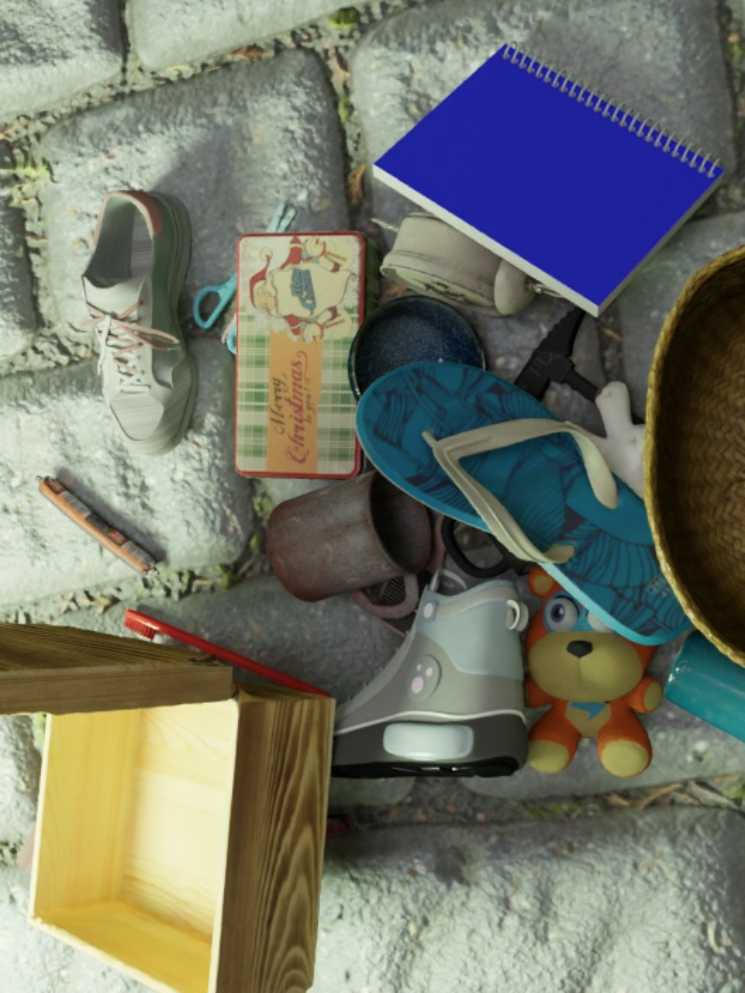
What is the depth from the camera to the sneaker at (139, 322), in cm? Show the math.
Edge pixels: (133, 190), (144, 455)
Actual span across the line of sight ≈ 22.8 cm
Span in pixels = √((144 - 133)² + (455 - 190)²) = 265 px
Focal length ≈ 1290 px
Depth = focal length · actual span / span in pixels = 1290 · 22.8 / 265 = 111.0 cm
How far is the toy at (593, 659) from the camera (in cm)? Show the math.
Edge pixels: (543, 569), (543, 773)
Actual span across the line of sight ≈ 15.5 cm
Span in pixels = 773 - 569 = 204 px
Depth = focal length · actual span / span in pixels = 1290 · 15.5 / 204 = 98.0 cm
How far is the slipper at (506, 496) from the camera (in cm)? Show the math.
Edge pixels: (357, 404), (690, 625)
Actual span across the line of sight ≈ 28.9 cm
Span in pixels = √((690 - 357)² + (625 - 404)²) = 400 px
Depth = focal length · actual span / span in pixels = 1290 · 28.9 / 400 = 93.2 cm
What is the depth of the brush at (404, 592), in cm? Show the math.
Edge pixels: (453, 519), (383, 622)
Actual span across the line of sight ≈ 10.2 cm
Span in pixels = √((453 - 383)² + (622 - 519)²) = 125 px
Depth = focal length · actual span / span in pixels = 1290 · 10.2 / 125 = 105.3 cm
